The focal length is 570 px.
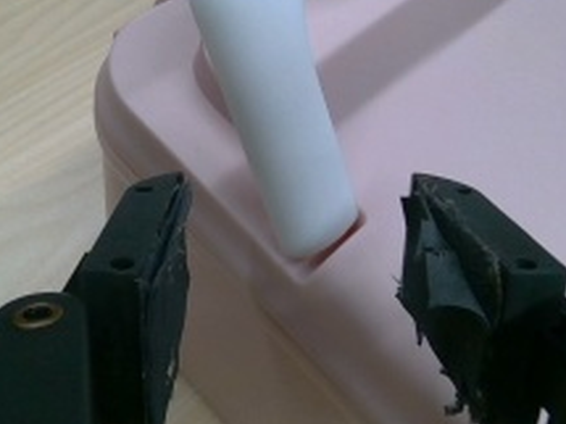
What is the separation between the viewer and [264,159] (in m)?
0.117

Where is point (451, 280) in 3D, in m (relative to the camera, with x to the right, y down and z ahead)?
(0.025, 0.010, 0.086)

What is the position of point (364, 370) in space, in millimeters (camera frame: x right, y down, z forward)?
(18, 35, 129)

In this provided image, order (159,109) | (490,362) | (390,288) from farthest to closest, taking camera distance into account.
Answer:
(159,109) > (390,288) > (490,362)

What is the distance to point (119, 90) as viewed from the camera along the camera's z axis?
0.509 ft

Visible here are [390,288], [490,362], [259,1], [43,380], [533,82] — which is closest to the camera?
[43,380]

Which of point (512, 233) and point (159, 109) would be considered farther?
point (159, 109)

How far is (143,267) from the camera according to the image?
75 mm

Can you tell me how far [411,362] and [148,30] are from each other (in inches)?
4.67

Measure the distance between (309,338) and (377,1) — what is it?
0.368 feet

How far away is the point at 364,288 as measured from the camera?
5.08 inches

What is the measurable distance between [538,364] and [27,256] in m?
0.235

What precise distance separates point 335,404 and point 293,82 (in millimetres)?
84

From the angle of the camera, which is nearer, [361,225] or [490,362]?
[490,362]

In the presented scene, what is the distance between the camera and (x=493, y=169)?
0.168 meters

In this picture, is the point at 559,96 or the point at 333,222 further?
the point at 559,96

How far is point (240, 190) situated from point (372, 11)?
0.263ft

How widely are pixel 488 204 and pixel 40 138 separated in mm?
256

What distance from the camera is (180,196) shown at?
0.097 m

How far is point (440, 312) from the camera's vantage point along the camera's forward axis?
84 mm

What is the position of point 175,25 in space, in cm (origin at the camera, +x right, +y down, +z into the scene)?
(-3.3, -5.7, 17.2)

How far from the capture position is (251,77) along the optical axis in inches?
4.60

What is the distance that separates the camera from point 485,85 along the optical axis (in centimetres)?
18.2
